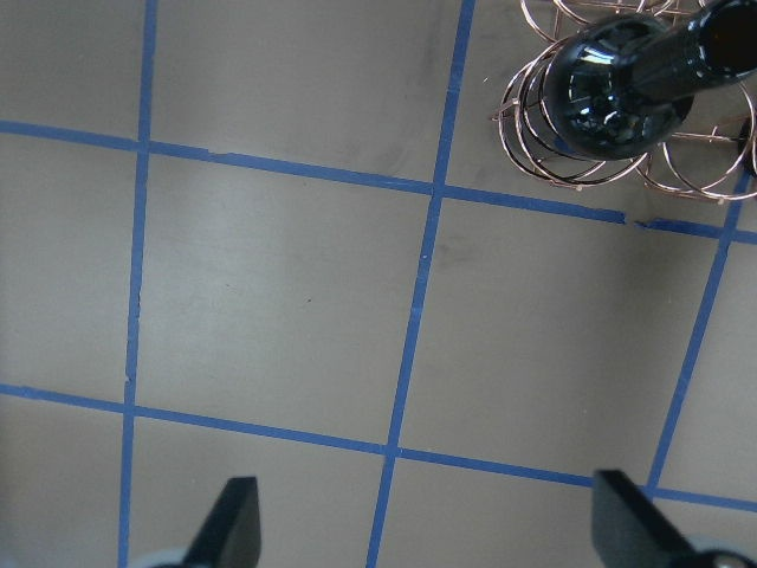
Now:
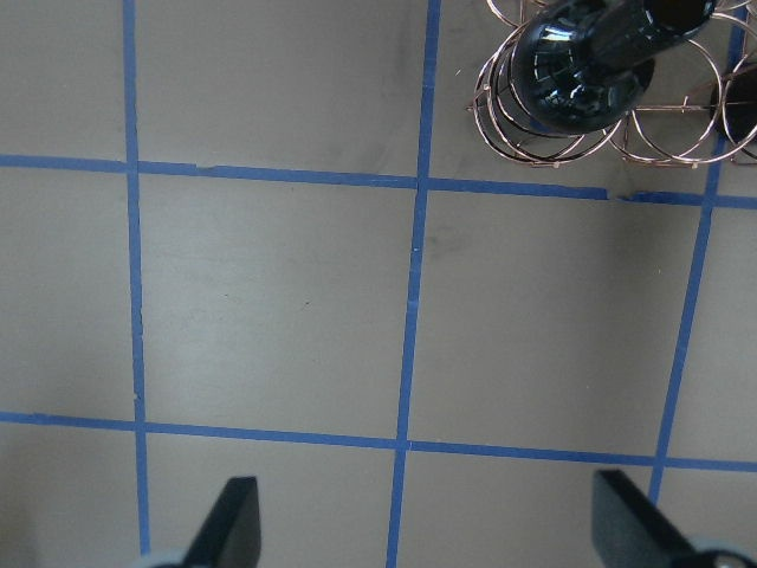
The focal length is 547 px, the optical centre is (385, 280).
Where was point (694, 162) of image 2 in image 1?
[720, 198]
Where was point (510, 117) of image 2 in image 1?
[535, 133]
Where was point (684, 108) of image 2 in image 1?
[712, 138]
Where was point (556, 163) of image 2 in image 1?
[579, 186]
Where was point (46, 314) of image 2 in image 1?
[43, 287]
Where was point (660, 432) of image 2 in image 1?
[654, 462]
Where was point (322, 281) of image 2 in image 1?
[326, 279]
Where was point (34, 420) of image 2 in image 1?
[23, 393]
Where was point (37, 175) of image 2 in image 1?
[45, 146]
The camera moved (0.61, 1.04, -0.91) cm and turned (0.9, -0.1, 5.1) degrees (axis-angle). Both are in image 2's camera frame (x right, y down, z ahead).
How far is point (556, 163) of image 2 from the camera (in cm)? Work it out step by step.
Match in image 1: (579, 186)
Lens distortion: small
Without the rotation = (579, 186) rotated by (-0.9, 0.1, -5.1) degrees = (571, 178)
Parallax in x = 571 - 556 = 15 px
Pixels from centre = 571 - 385 = 186 px
Depth = (focal length × move right - pixels from centre × move ahead) / parallax = (547 × 0.61 - 186 × (-0.91)) / 15 = (333.67 - (-169.26)) / 15 = 502.93 / 15 = 33.5 cm
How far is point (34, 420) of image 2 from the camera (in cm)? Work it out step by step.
Match in image 1: (23, 393)
Lens distortion: small
Without the rotation = (23, 393) rotated by (-0.9, 0.1, -5.1) degrees = (35, 434)
Parallax in y = 434 - 420 = 14 px
Pixels from centre = 434 - 280 = 154 px
Depth = (focal length × move down - pixels from centre × move ahead) / parallax = (547 × 1.04 - 154 × (-0.91)) / 14 = (568.88 - (-140.14)) / 14 = 709.02 / 14 = 50.6 cm
